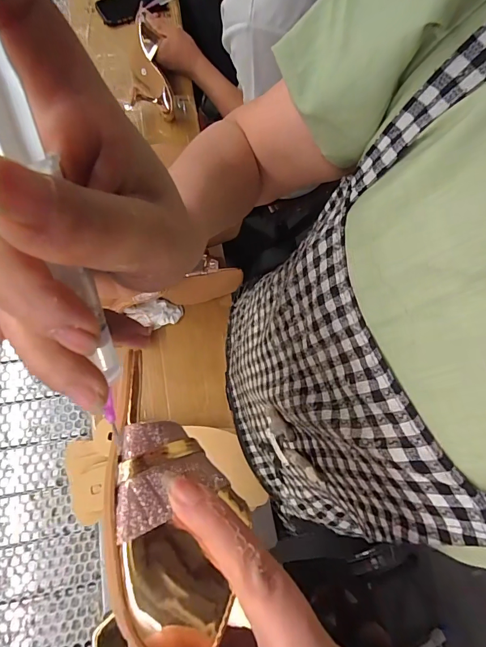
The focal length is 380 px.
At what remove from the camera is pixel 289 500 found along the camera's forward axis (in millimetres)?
450

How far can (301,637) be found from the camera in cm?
14.9

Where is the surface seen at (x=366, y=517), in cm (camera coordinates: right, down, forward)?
(8.6, 13.6, 29.6)

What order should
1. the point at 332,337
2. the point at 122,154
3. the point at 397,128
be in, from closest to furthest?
the point at 122,154
the point at 397,128
the point at 332,337

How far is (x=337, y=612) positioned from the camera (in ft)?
4.26

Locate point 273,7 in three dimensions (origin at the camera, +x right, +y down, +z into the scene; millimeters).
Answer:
(37, -395, 433)

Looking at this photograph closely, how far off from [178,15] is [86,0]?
0.22 m

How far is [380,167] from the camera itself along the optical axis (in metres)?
0.22

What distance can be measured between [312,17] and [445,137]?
126mm

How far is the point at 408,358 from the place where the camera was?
0.21 m

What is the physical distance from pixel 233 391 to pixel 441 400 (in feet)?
1.04

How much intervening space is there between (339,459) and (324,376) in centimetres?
6.3

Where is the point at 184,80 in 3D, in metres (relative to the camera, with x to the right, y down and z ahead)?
(-0.124, -0.513, 0.732)

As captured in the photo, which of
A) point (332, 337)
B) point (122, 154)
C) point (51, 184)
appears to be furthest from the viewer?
point (332, 337)

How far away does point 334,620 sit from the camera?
50.81 inches

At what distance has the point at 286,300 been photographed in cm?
30.8

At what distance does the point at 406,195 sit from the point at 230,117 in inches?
7.87

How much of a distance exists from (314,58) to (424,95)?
0.250 feet

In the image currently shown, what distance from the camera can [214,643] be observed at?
154 mm

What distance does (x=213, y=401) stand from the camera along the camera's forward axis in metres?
0.61

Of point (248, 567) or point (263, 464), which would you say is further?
point (263, 464)

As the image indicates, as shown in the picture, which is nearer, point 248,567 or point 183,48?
point 248,567
